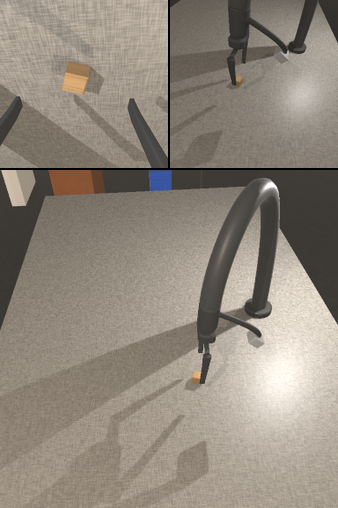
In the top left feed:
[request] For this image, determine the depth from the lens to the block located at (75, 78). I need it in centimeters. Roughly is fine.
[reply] 19
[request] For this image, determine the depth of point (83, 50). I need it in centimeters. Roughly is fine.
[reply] 19
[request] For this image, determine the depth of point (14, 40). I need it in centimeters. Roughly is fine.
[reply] 19
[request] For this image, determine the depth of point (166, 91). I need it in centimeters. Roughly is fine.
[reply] 23
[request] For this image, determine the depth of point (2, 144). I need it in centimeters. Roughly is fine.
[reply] 34
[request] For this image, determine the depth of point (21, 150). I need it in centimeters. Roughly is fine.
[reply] 35
